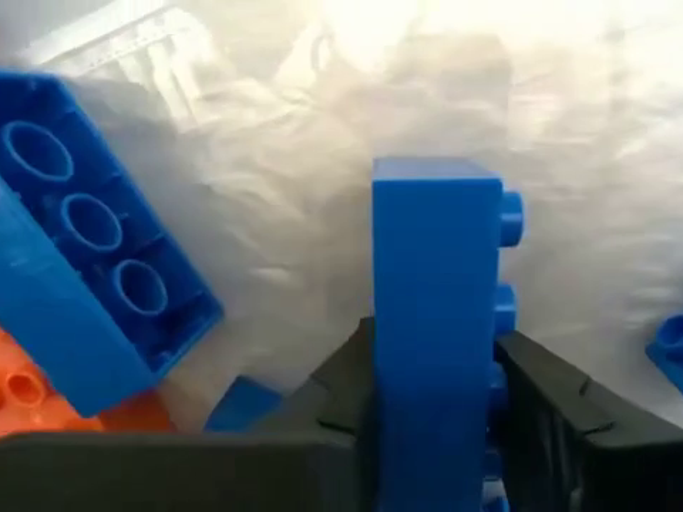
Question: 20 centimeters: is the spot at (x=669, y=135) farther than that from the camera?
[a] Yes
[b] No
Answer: b

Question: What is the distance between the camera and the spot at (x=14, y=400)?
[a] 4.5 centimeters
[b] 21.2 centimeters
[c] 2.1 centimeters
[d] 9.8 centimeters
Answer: d

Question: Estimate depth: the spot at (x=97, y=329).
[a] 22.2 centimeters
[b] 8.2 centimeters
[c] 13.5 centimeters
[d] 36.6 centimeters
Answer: b

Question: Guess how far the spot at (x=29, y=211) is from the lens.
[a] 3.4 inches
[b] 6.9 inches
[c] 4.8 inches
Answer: a

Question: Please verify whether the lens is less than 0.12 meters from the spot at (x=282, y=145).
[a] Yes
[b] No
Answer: a

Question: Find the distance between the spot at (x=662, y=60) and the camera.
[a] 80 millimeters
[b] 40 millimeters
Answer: a

